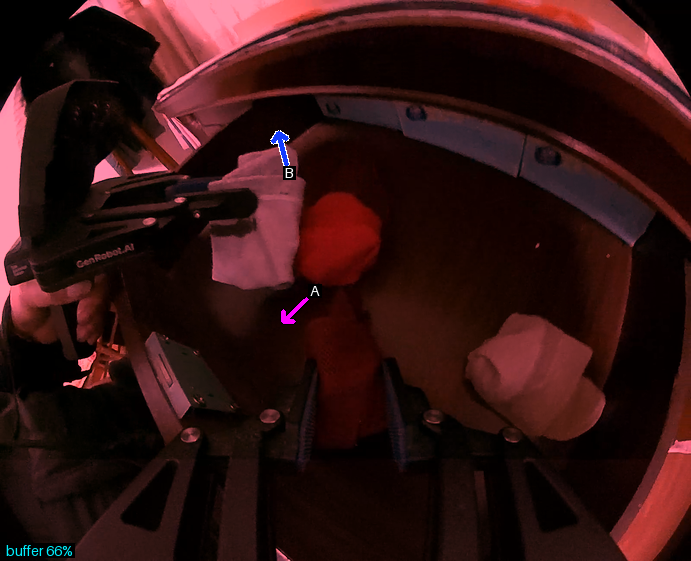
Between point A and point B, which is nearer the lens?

point A

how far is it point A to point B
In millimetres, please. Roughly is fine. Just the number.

239

